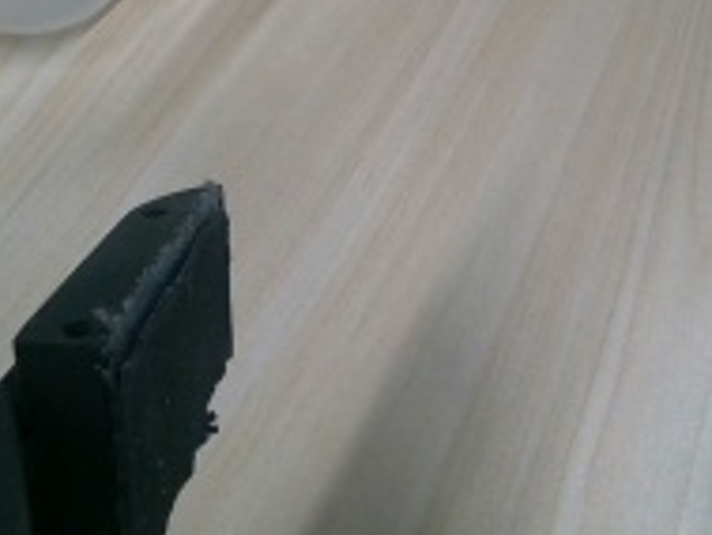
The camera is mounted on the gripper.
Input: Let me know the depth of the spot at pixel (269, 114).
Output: about 18.8 centimetres
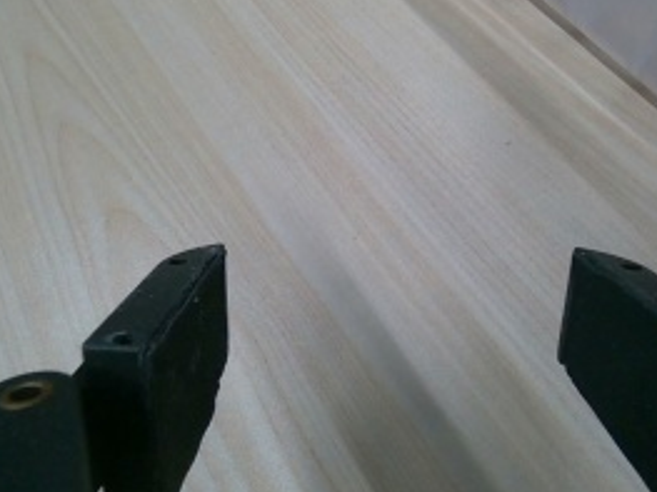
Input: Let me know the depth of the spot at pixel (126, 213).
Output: about 16.8 centimetres
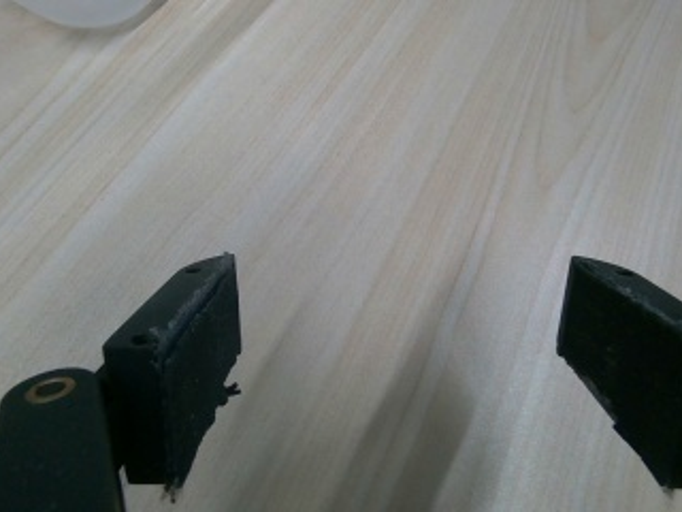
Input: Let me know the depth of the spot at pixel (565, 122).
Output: about 16.7 centimetres
